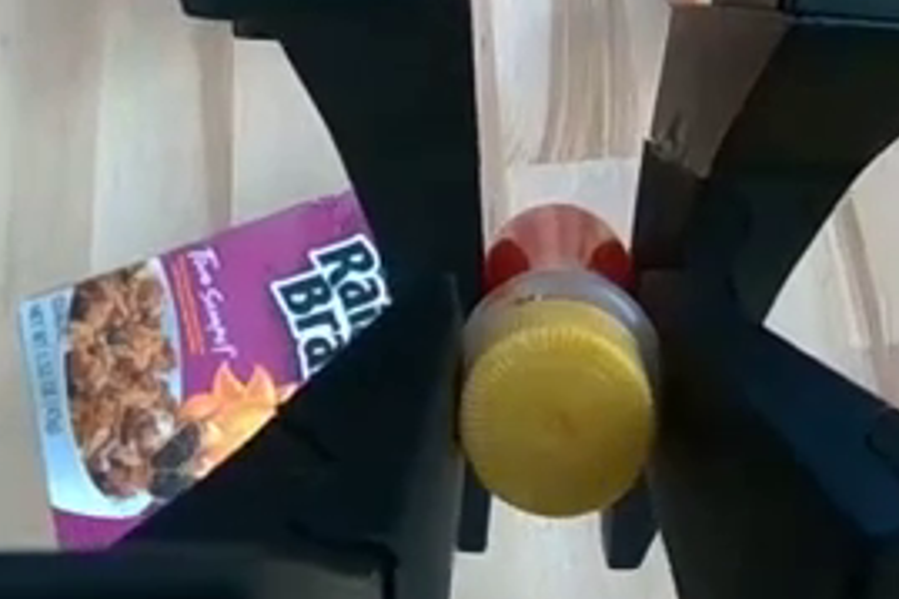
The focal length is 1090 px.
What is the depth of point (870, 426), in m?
0.073
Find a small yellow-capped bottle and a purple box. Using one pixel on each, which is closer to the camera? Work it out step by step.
Small yellow-capped bottle: pixel (559, 419), depth ~ 8.6 cm
Purple box: pixel (175, 343), depth ~ 28.9 cm
Depths: 8.6 < 28.9
Answer: small yellow-capped bottle
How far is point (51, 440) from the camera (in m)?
0.282
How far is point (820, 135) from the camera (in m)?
0.113
